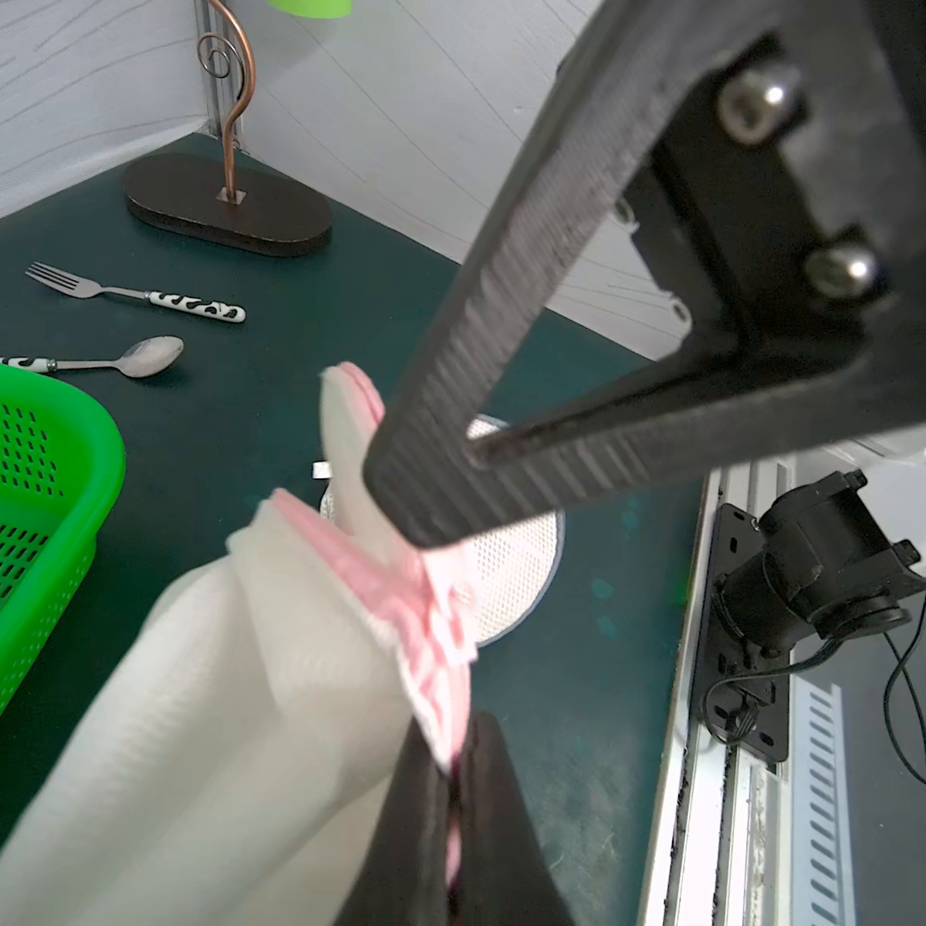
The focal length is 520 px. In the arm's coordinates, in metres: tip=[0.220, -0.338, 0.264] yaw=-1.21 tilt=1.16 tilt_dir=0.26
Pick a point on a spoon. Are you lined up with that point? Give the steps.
Spoon: pixel (153, 355)
Where the gripper would land if it went straight down: (350, 846)
Gap right in the image ≈ -0.201 m
Gap up in the image ≈ 0.305 m
Image right, in the arm's axes = (cos(yaw), sin(yaw)) = (cos(-1.21), sin(-1.21)) = (0.353, -0.936)
Image up, in the arm's axes = (-sin(yaw), cos(yaw)) = (0.936, 0.353)
Move = gap right × image right + gap up × image up = -0.201 × (0.353, -0.936) + 0.305 × (0.936, 0.353) = (0.215, 0.296) m
New position = tip + move = (0.220, -0.338) + (0.215, 0.296) = (0.435, -0.042) m
Length of the move = √(0.215² + 0.296²) = 0.366 m
Lined up (within 0.02 m)? 0.366 ≥ 0.02, so no
